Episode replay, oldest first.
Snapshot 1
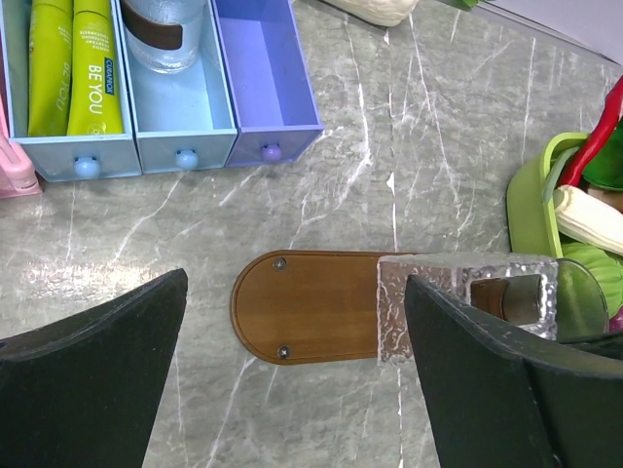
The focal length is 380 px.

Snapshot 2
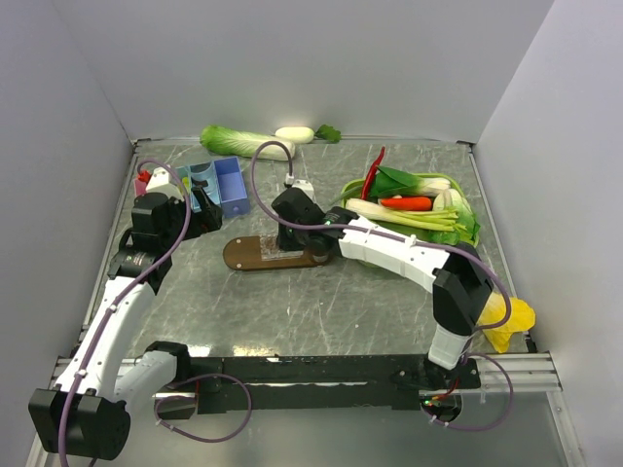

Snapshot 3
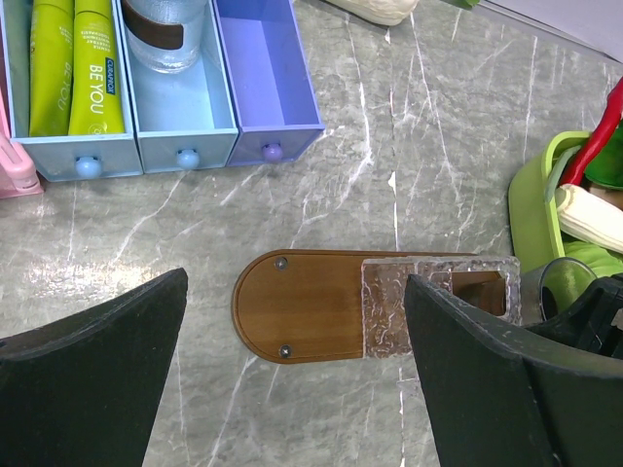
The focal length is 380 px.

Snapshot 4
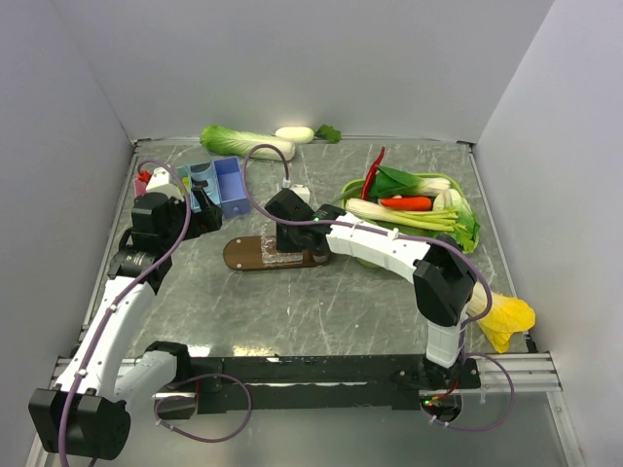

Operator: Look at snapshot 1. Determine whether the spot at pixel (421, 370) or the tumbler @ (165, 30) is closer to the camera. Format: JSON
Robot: {"value": "spot at pixel (421, 370)"}
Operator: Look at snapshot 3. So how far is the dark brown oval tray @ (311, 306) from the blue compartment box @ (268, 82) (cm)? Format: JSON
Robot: {"value_cm": 23.9}
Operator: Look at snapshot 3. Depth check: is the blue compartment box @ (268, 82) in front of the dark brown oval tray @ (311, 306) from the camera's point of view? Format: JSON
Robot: {"value": false}
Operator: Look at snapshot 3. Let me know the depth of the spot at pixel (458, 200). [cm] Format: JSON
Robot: {"value_cm": 46.8}
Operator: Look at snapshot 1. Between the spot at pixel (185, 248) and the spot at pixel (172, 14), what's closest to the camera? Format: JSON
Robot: {"value": "spot at pixel (172, 14)"}
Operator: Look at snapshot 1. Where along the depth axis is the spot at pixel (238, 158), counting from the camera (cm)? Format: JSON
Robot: {"value_cm": 35.7}
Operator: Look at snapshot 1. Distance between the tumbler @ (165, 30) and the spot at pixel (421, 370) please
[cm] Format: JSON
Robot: {"value_cm": 31.8}
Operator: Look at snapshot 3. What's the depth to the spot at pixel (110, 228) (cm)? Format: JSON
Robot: {"value_cm": 32.3}
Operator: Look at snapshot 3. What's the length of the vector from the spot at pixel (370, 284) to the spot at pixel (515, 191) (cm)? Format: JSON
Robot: {"value_cm": 25.3}
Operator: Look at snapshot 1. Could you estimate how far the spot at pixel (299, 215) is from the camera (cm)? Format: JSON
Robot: {"value_cm": 38.9}
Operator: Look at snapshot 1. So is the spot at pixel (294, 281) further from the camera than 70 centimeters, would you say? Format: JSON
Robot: {"value": false}
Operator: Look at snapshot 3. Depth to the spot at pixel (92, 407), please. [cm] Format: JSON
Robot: {"value_cm": 8.6}
